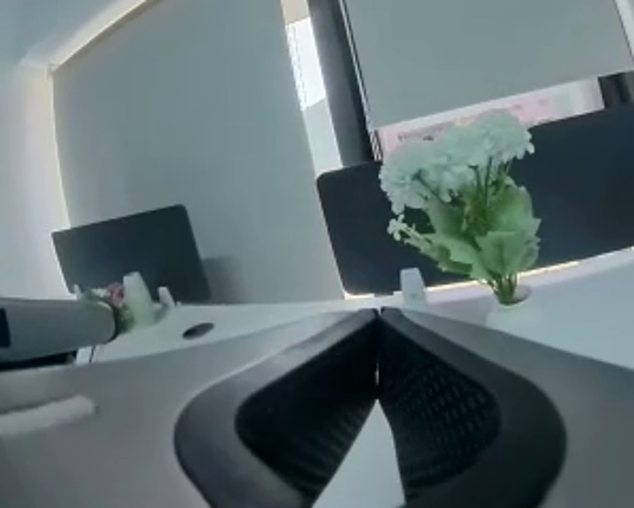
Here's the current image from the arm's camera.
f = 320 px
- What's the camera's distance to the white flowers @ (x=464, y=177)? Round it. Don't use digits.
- twenty-two centimetres
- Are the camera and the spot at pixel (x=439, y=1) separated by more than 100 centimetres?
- no
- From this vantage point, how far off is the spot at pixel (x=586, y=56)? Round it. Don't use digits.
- forty-seven centimetres
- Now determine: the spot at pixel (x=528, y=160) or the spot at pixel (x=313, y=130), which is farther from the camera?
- the spot at pixel (x=313, y=130)
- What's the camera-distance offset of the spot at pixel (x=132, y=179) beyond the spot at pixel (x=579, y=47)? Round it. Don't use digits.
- sixty centimetres
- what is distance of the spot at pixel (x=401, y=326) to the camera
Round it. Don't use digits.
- eleven centimetres
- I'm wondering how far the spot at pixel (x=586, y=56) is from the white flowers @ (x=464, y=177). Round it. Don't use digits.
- sixty-seven centimetres
